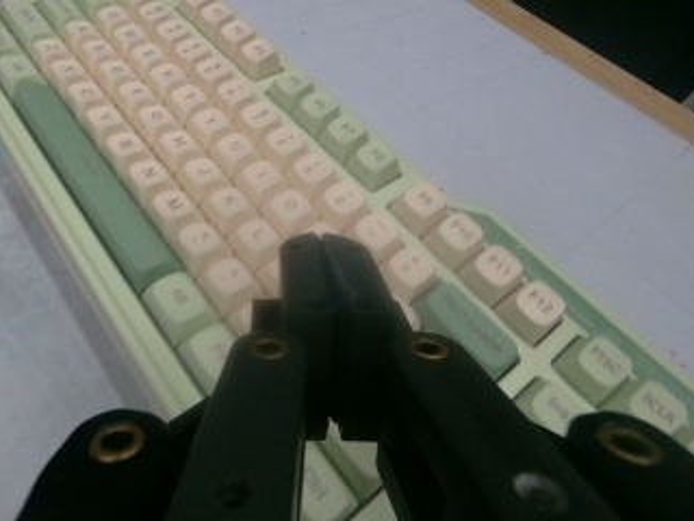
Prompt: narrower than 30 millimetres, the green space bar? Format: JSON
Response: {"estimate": true}

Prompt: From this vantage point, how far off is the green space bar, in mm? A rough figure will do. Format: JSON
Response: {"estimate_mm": 164}

